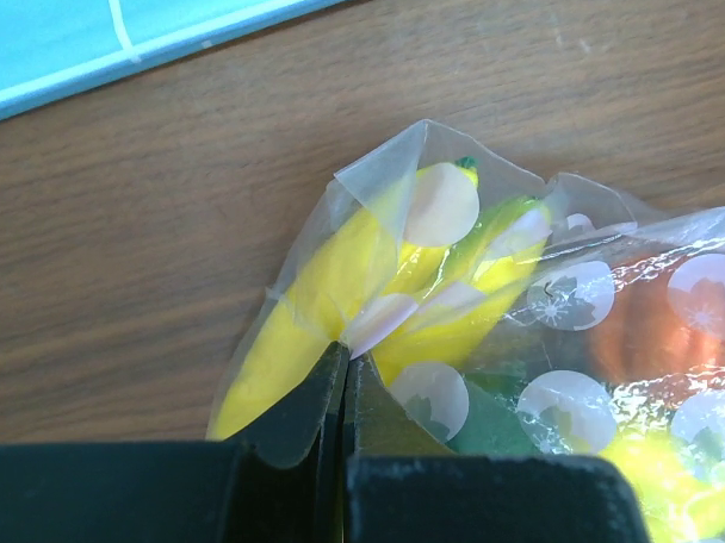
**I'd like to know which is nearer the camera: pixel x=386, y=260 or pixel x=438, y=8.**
Pixel x=386, y=260, it seems.

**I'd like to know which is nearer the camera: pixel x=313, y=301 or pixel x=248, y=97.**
Pixel x=313, y=301, it seems.

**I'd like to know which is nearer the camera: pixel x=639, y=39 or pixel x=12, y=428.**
Pixel x=639, y=39, it seems.

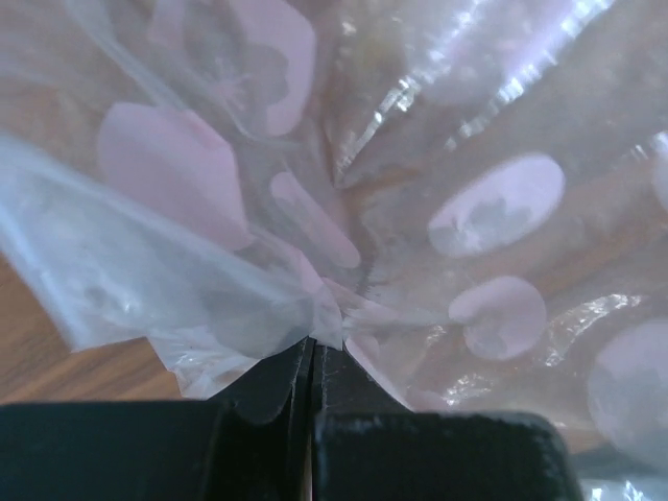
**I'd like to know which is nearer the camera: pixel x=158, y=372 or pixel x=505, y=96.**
Pixel x=505, y=96, it seems.

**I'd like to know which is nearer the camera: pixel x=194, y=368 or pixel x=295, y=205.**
Pixel x=295, y=205, it seems.

